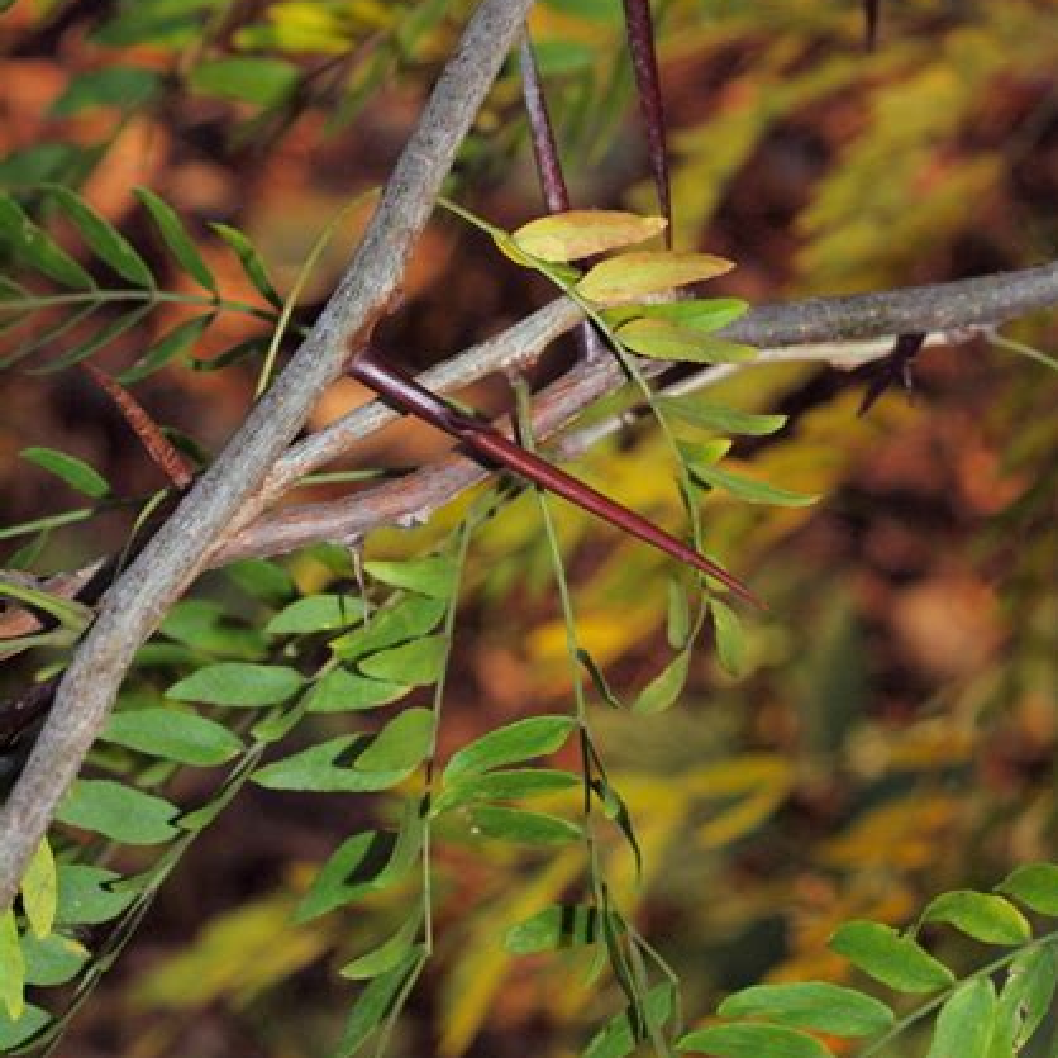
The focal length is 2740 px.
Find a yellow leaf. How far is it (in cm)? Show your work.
Position in the image: (583, 234)
Edge pixels: (512, 239), (664, 224)
Size in the image = √((664 - 512)² + (239 - 224)²) = 153 px
Actual size ≈ 2.4 cm
Depth = focal length · actual size / size in the image = 2740 · 2.4 / 153 = 43.0 cm
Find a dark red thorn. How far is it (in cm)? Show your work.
Position in the image: (525, 461)
Edge pixels: (353, 360), (758, 598)
Size in the image = √((758 - 353)² + (598 - 360)²) = 470 px
Actual size ≈ 7.1 cm
Depth = focal length · actual size / size in the image = 2740 · 7.1 / 470 = 41.4 cm
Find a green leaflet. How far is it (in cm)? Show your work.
Position in the image: (510, 745)
Edge pixels: (444, 770), (573, 720)
Size in the image = √((573 - 444)² + (770 - 720)²) = 138 px
Actual size ≈ 2.2 cm
Depth = focal length · actual size / size in the image = 2740 · 2.2 / 138 = 43.7 cm
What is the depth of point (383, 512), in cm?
43.0
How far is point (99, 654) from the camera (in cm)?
38.6
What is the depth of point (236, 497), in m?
0.393
